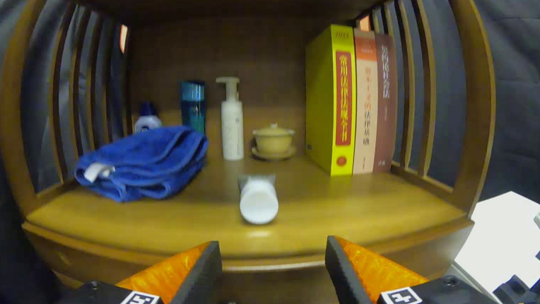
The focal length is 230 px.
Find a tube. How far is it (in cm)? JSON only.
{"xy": [259, 199], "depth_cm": 21.1}
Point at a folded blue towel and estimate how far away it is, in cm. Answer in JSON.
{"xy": [143, 162], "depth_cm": 26.1}
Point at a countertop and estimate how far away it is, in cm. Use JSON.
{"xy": [352, 211], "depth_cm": 23.6}
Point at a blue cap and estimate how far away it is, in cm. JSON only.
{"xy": [147, 119], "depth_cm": 42.8}
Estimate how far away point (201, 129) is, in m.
0.451
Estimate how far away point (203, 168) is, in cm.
39.9
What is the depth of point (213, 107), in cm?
46.9
